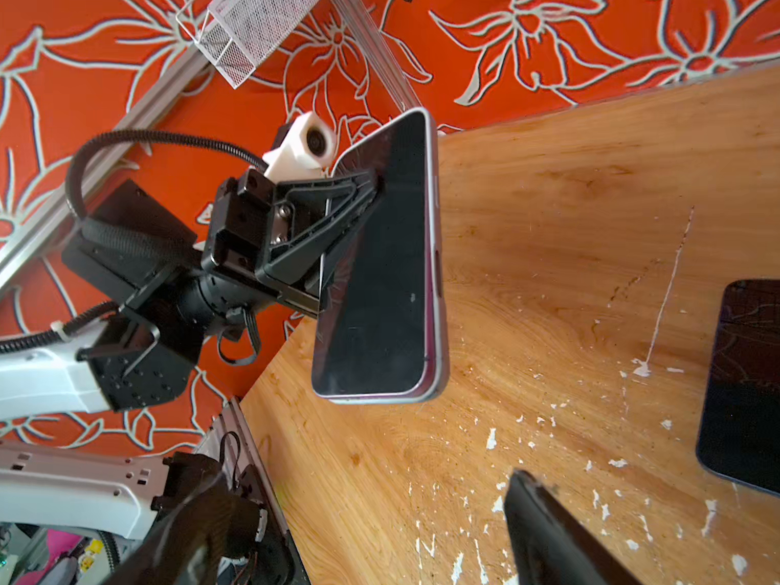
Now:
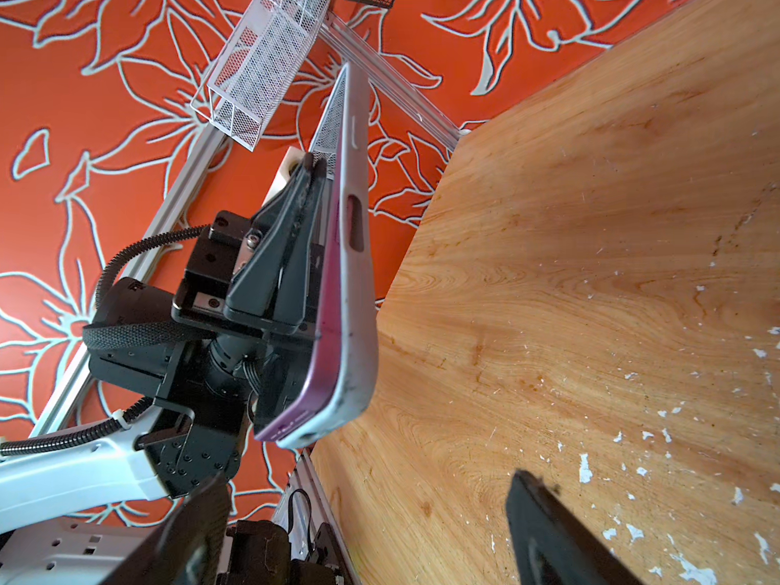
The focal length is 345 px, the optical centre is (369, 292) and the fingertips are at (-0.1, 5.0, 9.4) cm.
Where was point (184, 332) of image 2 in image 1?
[181, 257]
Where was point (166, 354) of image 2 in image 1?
[154, 270]
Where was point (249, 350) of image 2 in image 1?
[248, 299]
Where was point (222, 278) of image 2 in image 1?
[252, 240]
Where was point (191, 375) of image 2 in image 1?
[163, 294]
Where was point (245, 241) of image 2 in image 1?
[276, 209]
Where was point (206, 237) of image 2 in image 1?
[236, 194]
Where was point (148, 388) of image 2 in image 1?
[119, 294]
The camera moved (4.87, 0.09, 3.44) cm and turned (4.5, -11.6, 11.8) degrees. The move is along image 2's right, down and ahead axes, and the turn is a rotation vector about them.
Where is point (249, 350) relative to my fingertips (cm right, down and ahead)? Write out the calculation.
Match in image 1: (248, 299)
Lens distortion: small
Without the rotation = (248, 299) rotated by (-4.5, 11.6, -11.8) degrees = (328, 342)
Parallax in x = 328 − 249 = 79 px
Pixels from centre = 328 − 369 = -41 px
Depth = (focal length × move right − pixels from centre × move ahead) ÷ parallax = (345 × 4.87 − (-41) × 3.44) ÷ 79 = (1680.15 − (-141.04)) ÷ 79 = 1821.19 ÷ 79 = 23.1 cm
Right of the camera ≈ -8.0 cm
Down from the camera ≈ 3.6 cm
Offset = (right, down, depth) − fingertips = (-8.0, 3.6, 23.1) − (-0.1, 5.0, 9.4) = (-7.9, -1.4, 13.7) cm
Between the fingers? no
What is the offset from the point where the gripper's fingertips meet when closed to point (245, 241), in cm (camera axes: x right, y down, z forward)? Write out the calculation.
Match in image 1: (276, 209)
Lens distortion: small
Without the rotation = (276, 209) rotated by (-4.5, 11.6, -11.8) degrees = (337, 252)
Parallax in x = 337 − 245 = 92 px
Pixels from centre = 337 − 369 = -32 px
Depth = (focal length × move right − pixels from centre × move ahead) ÷ parallax = (345 × 4.87 − (-32) × 3.44) ÷ 92 = (1680.15 − (-110.08)) ÷ 92 = 1790.23 ÷ 92 = 19.5 cm
Right of the camera ≈ -7.0 cm
Down from the camera ≈ -2.7 cm
Offset = (right, down, depth) − fingertips = (-7.0, -2.7, 19.5) − (-0.1, 5.0, 9.4) = (-6.9, -7.7, 10.1) cm
Between the fingers? no
